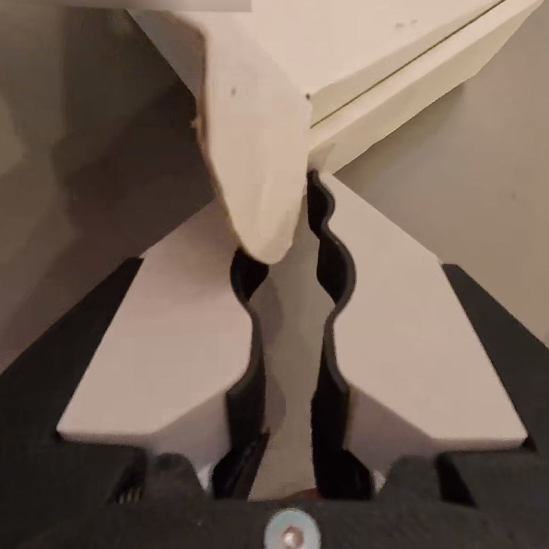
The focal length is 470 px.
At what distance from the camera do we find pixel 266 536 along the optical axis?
0.06 metres

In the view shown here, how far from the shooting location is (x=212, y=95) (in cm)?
7.9

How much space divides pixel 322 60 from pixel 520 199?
12.1 centimetres

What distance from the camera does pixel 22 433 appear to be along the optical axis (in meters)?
0.07

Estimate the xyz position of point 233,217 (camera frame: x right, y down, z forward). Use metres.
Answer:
(-0.007, -0.011, 0.084)

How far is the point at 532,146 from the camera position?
193 millimetres

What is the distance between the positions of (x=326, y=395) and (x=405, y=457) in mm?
15

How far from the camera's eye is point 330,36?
119 mm

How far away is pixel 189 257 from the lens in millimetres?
97

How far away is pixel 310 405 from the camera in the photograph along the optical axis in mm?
190

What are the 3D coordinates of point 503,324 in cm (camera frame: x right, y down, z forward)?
(4.0, 0.8, 8.2)

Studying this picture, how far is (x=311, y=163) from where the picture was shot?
0.14 metres

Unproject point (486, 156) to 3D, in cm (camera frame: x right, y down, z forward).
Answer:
(9.1, -5.2, 19.3)

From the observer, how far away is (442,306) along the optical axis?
8.5cm
